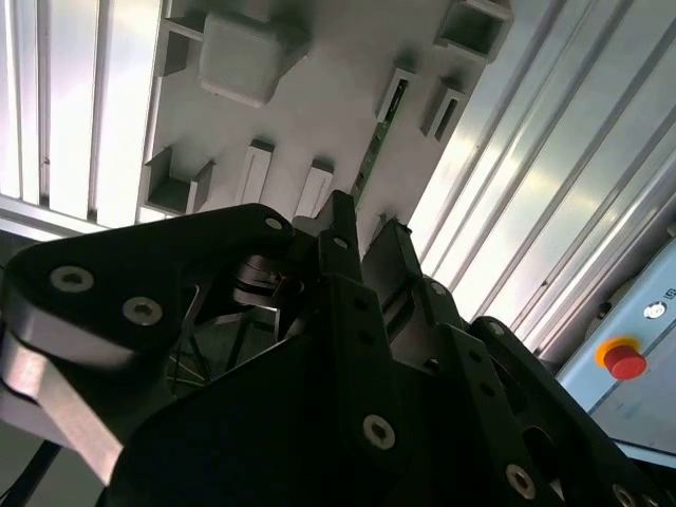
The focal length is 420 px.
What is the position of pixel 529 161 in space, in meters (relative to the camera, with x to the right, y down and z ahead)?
(0.147, -0.069, 0.317)

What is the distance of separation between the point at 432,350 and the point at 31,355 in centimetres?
7.8

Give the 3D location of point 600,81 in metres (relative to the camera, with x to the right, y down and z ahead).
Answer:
(0.183, -0.118, 0.287)

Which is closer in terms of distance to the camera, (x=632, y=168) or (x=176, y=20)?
(x=176, y=20)

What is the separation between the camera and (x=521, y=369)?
0.106 meters

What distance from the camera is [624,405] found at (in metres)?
0.400

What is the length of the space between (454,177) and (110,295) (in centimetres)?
29.5

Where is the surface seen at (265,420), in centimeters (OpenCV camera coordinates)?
(-1.1, 2.7, 6.5)

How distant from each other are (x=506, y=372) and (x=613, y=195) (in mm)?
293

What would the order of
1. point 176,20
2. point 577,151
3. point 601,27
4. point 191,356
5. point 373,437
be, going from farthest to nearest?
point 191,356
point 577,151
point 601,27
point 176,20
point 373,437

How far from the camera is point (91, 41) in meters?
0.281

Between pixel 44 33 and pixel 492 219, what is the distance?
0.353m

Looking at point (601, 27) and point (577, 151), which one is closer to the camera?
point (601, 27)

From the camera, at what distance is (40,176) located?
0.335 m

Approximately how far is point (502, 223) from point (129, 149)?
0.303 metres

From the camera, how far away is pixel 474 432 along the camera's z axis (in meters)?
0.072

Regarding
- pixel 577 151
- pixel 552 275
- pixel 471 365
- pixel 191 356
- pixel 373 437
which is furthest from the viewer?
pixel 191 356

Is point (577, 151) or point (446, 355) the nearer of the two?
point (446, 355)

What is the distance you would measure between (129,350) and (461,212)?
0.312 meters

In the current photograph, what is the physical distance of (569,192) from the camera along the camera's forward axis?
0.329 metres

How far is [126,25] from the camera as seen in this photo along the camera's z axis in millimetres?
276

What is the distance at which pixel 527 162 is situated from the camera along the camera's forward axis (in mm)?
317

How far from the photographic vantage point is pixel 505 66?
283 mm
